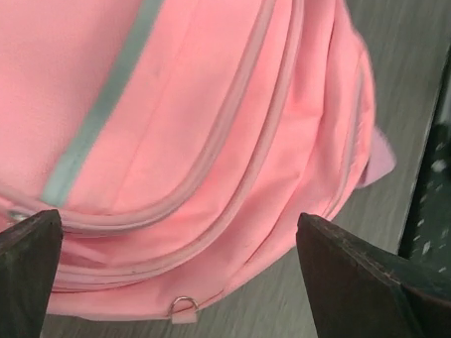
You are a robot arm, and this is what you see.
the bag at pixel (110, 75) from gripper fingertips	3.1 in
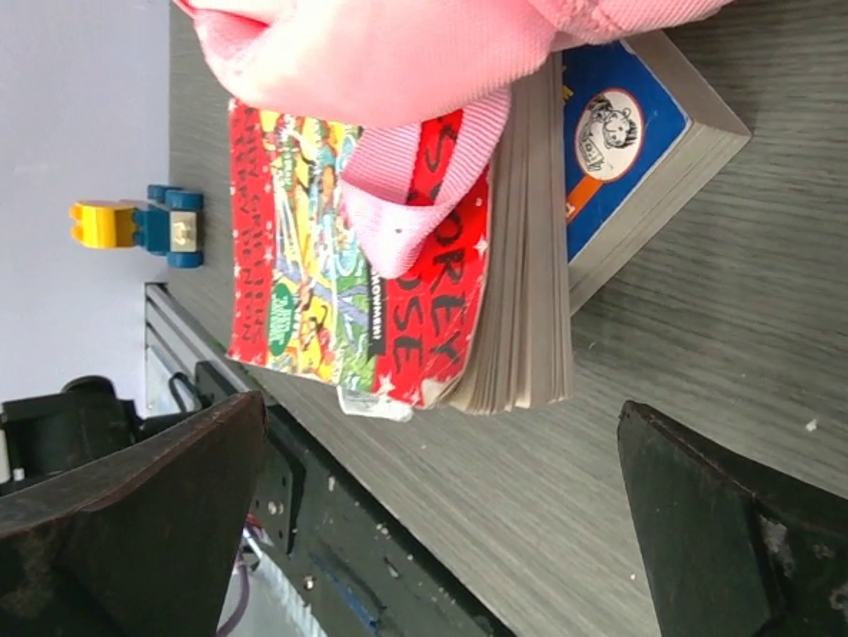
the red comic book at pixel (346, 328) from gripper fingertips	3.0 in
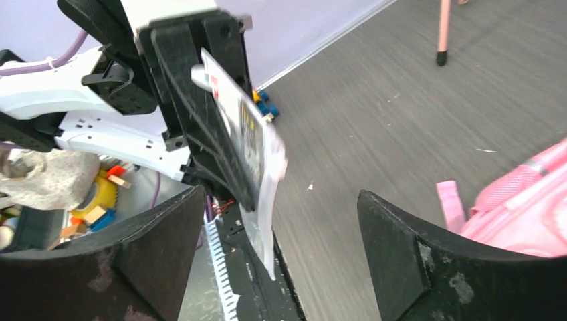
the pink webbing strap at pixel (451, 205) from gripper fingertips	15.0 in
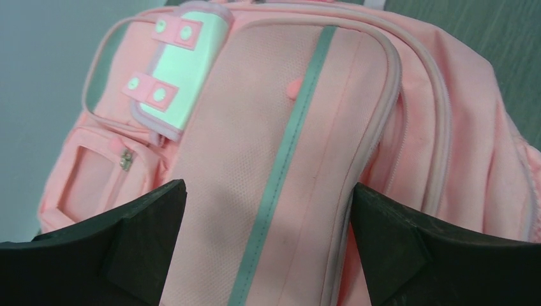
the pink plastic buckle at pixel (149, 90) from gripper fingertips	6.0 in
